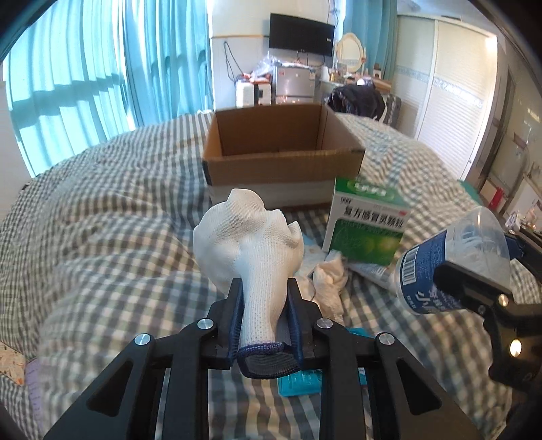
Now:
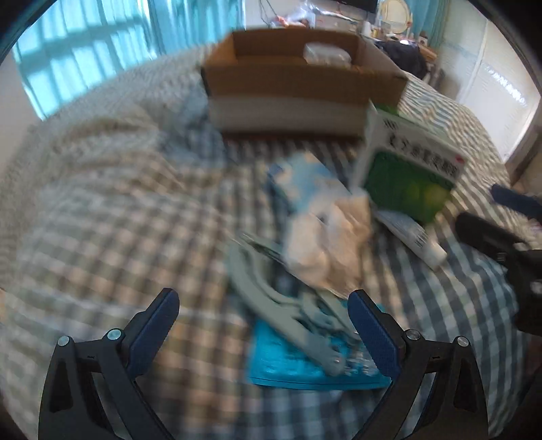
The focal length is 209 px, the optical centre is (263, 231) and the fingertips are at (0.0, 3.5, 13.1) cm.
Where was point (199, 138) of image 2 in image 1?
[200, 218]
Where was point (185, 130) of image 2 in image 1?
[187, 211]
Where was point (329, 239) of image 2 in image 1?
[317, 291]
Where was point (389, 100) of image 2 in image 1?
[349, 170]
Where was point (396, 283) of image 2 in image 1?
[371, 310]
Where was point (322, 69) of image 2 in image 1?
[296, 157]
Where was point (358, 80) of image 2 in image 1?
[324, 160]
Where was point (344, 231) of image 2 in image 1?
[327, 284]
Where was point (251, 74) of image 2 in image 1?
[243, 169]
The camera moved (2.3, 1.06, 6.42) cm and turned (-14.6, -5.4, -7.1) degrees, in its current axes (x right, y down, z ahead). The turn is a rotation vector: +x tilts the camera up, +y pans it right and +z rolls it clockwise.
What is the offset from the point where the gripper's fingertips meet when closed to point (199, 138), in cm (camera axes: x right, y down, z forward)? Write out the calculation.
Match in image 1: (200, 218)
Lens distortion: too large to triangulate
Depth by eye ≈ 24.3 cm
Right of the camera ≈ -8.3 cm
Down from the camera ≈ -12.1 cm
Offset = (right, down, depth) - fingertips = (-8.3, -12.1, 24.3) - (0.0, 3.5, 13.1) = (-8.3, -15.6, 11.2) cm
Between the fingers? no
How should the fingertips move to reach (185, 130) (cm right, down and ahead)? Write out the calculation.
Match in image 1: (187, 211)
Lens distortion: too large to triangulate
Depth by eye ≈ 24.2 cm
Right of the camera ≈ -10.4 cm
Down from the camera ≈ -13.5 cm
Offset = (right, down, depth) - fingertips = (-10.4, -13.5, 24.2) - (0.0, 3.5, 13.1) = (-10.4, -17.0, 11.1) cm
Between the fingers? no
